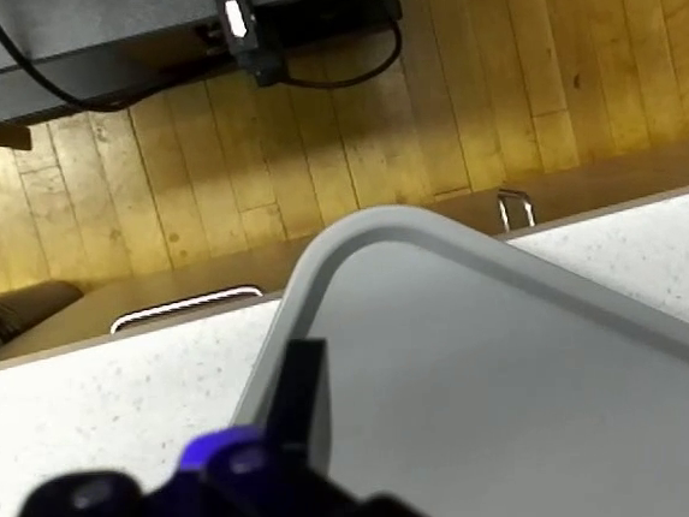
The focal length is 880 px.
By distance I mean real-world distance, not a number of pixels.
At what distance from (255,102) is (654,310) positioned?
961 millimetres

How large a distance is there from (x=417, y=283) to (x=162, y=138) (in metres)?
0.940

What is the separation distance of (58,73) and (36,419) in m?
0.764

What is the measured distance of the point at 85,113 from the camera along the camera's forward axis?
4.377 ft

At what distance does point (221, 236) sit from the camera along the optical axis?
1.362 m

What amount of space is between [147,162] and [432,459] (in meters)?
0.960

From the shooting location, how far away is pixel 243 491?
0.107 metres

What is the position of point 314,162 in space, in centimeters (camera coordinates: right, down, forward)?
(-4.5, -14.6, 135.4)

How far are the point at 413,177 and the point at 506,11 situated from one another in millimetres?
293

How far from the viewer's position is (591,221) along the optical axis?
1.575ft

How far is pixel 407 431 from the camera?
1.588 ft

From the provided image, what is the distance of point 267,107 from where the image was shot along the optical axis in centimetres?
134.3

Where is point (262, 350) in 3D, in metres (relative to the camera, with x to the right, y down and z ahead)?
(-0.042, 0.048, 0.463)

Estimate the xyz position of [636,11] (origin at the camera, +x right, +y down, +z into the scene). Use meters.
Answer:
(0.458, -0.387, 1.355)

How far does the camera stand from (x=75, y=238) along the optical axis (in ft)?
4.450

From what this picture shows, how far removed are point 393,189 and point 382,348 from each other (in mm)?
899

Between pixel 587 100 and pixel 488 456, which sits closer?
pixel 488 456

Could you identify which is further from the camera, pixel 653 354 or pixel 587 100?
pixel 587 100

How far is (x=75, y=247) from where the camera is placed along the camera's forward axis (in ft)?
4.455

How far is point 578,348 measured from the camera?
1.586 feet
